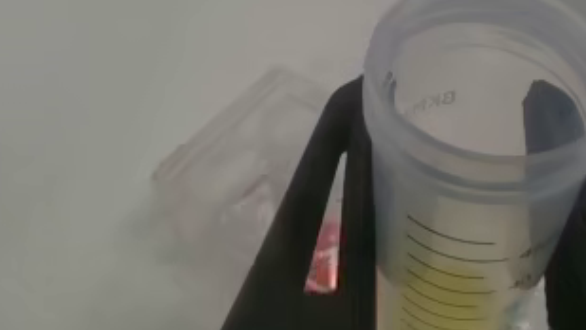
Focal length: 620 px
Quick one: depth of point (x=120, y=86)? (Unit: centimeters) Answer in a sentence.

In camera coordinates, point (x=120, y=86) has a depth of 40.5 centimeters.

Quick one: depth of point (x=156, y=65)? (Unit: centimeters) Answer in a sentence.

In camera coordinates, point (x=156, y=65) has a depth of 41.5 centimeters.

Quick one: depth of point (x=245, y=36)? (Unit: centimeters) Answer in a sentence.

In camera coordinates, point (x=245, y=36) has a depth of 42.6 centimeters.

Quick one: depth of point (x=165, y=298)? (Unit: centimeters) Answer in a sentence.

In camera coordinates, point (x=165, y=298) has a depth of 30.4 centimeters.

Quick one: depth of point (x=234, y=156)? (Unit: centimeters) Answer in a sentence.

In camera coordinates, point (x=234, y=156) has a depth of 35.1 centimeters.

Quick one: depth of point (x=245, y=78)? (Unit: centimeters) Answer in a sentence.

In camera coordinates, point (x=245, y=78) has a depth of 40.2 centimeters.

